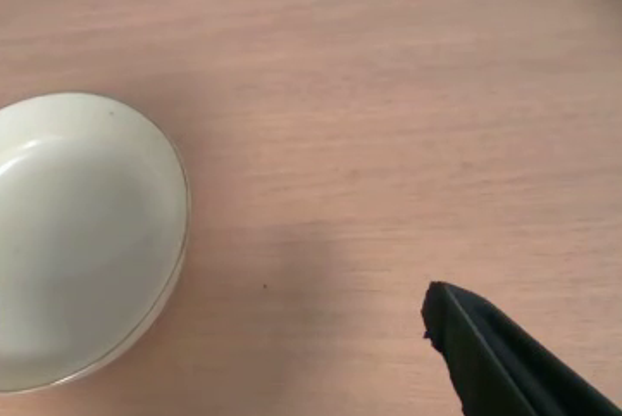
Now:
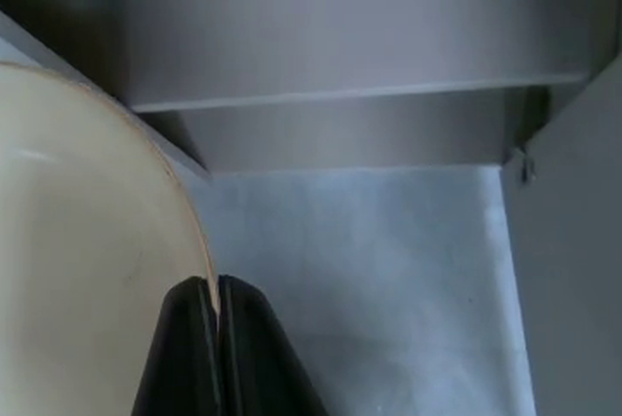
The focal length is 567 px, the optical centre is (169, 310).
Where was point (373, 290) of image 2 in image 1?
out of view
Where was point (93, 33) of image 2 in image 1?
hidden
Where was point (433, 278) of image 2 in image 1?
out of view
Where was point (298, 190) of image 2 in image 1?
out of view
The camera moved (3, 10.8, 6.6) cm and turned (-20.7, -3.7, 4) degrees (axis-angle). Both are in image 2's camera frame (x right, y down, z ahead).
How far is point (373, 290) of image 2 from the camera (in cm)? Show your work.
In image 1: out of view, so can't triangulate
Depth by eye ≈ 84.3 cm
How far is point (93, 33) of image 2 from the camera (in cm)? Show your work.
In image 1: hidden, so can't triangulate
Depth by eye ≈ 53.5 cm
